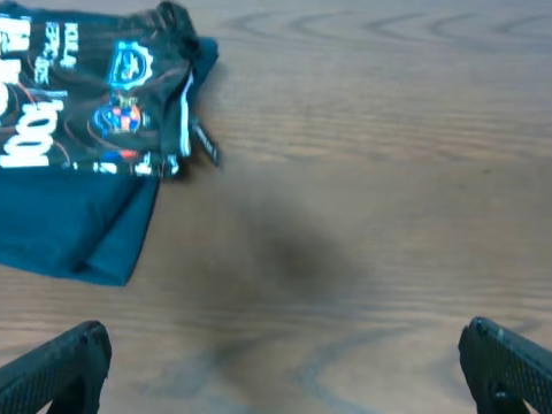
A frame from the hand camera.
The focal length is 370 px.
| larger camera distance the surface at (x=284, y=242) or the surface at (x=514, y=24) | The surface at (x=514, y=24). |
| the surface at (x=334, y=244) z distance from camera | 13.9 inches. |
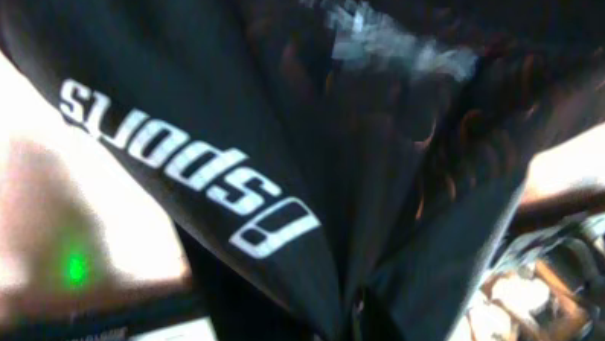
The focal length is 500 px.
| larger camera distance the surface at (x=124, y=227) or the surface at (x=380, y=326) | The surface at (x=124, y=227). |
| the surface at (x=176, y=293) z distance from camera | 14.6 inches. |
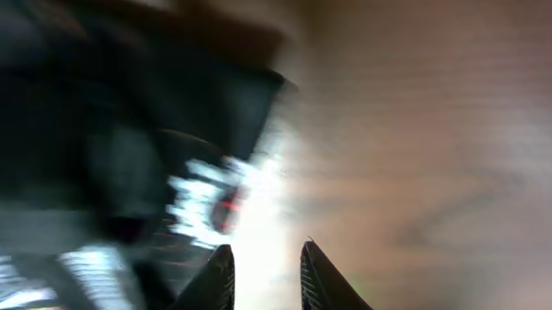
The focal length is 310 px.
| larger camera distance the surface at (x=338, y=210) or the surface at (x=153, y=226) | The surface at (x=338, y=210). |
| the surface at (x=503, y=164) z distance from camera | 5.3 inches. |
